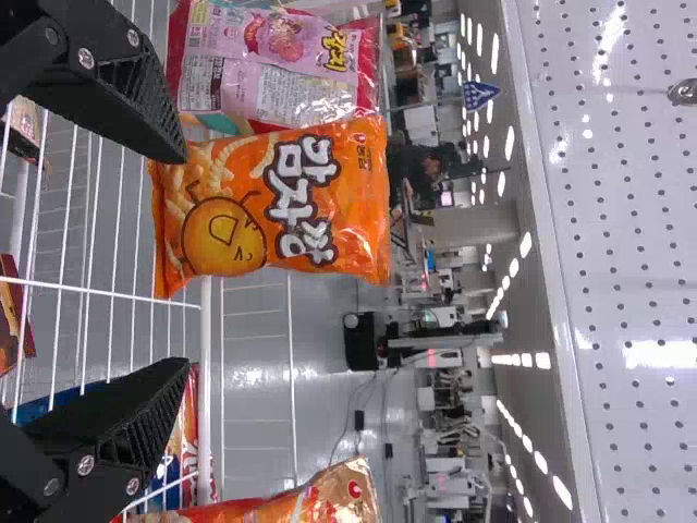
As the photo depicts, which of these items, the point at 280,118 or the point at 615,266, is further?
the point at 280,118

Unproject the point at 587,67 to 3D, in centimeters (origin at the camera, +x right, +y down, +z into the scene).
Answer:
(22.3, -18.3, 40.4)

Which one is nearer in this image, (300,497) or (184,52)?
(300,497)

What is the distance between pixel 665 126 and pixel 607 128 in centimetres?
4.7

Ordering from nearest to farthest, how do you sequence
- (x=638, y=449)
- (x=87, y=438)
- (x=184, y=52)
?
(x=87, y=438), (x=638, y=449), (x=184, y=52)

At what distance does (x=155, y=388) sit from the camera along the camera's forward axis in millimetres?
142

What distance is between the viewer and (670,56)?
1.283 ft

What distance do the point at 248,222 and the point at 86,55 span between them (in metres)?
0.285

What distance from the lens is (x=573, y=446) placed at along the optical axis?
0.348 metres

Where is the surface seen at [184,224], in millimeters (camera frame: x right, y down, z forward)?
(-149, -30, 380)

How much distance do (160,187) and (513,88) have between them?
1.159 ft

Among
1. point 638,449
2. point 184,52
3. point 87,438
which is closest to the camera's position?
point 87,438

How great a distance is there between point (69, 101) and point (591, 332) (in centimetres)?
38.4

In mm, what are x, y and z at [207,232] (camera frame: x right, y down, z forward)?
(-129, -23, 379)

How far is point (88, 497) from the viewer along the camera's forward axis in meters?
0.111

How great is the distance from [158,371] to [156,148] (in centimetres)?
7.9

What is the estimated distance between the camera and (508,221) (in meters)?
6.224

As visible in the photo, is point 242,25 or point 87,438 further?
point 242,25

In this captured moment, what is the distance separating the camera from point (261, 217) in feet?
1.267

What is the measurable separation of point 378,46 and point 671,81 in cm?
28.6

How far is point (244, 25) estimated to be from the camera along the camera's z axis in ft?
1.397

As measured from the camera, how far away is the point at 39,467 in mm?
93

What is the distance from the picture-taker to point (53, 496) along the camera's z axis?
0.099 m
